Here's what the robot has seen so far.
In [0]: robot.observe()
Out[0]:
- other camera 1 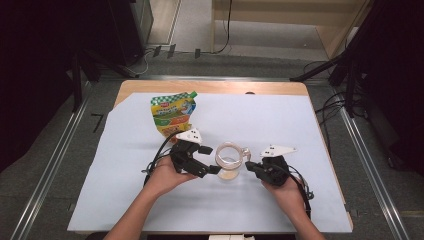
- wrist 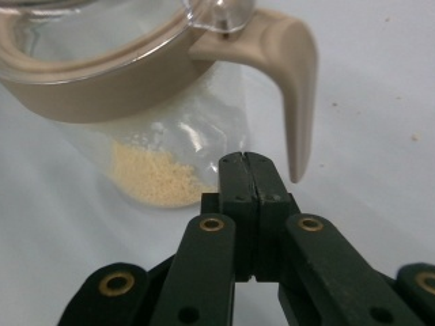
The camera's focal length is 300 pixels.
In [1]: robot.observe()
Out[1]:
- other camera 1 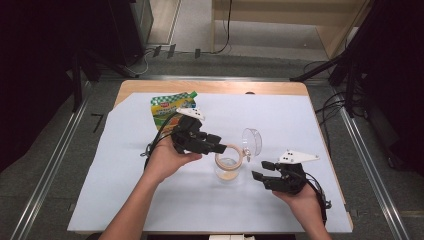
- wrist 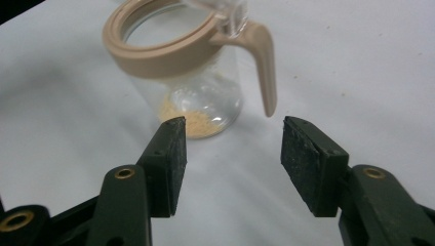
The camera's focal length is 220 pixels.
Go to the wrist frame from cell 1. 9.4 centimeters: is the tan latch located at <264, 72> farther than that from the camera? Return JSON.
{"estimate": true}
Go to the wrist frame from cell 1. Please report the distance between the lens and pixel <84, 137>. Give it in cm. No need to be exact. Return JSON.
{"estimate_cm": 22}
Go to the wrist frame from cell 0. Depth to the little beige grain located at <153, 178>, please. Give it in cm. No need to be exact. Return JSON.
{"estimate_cm": 16}
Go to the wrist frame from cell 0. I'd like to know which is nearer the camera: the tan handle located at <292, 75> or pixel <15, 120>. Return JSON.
{"estimate": "tan handle located at <292, 75>"}
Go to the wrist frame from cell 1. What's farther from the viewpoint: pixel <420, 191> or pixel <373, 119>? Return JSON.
{"estimate": "pixel <373, 119>"}
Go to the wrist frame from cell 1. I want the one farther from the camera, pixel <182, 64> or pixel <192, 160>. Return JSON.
{"estimate": "pixel <192, 160>"}
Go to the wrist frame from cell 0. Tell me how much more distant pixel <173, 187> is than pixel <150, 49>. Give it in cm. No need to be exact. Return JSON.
{"estimate_cm": 8}
